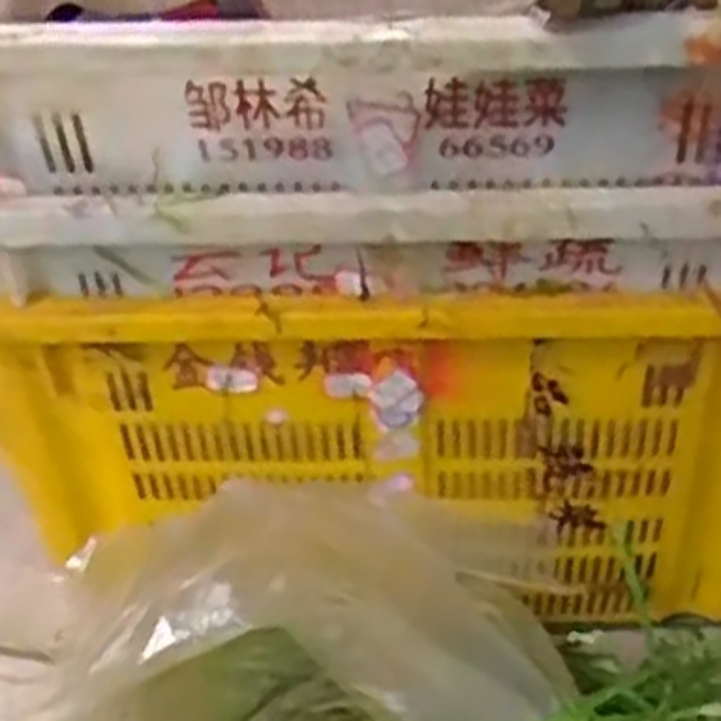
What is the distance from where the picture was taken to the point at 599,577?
0.984 m

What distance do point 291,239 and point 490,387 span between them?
179 millimetres

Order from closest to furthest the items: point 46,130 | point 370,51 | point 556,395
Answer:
point 370,51
point 46,130
point 556,395

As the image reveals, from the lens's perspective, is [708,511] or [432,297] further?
[708,511]

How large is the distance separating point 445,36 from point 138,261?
0.863 ft

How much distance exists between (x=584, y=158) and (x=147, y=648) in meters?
0.392

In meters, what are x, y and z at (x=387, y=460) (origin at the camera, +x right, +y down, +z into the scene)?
(0.021, 0.075, 0.904)

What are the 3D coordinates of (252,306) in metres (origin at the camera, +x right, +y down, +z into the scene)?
(-0.069, -0.034, 0.809)

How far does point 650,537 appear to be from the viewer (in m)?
0.954

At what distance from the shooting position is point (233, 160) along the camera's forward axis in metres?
0.775

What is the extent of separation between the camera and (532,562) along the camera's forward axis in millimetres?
973

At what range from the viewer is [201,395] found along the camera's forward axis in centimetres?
88.4

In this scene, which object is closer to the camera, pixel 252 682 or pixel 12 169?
pixel 12 169

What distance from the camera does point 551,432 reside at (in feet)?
2.914

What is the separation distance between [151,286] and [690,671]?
53.8 centimetres

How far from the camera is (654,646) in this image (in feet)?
3.303

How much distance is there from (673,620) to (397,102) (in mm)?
529

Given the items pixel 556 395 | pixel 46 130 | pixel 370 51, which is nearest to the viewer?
pixel 370 51

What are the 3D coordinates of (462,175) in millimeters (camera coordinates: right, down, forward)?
(64, -113, 770)

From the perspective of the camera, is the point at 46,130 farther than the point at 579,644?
No

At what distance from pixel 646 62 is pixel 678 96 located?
36 mm

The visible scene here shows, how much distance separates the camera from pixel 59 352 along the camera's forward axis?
872 mm

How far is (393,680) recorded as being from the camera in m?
0.775
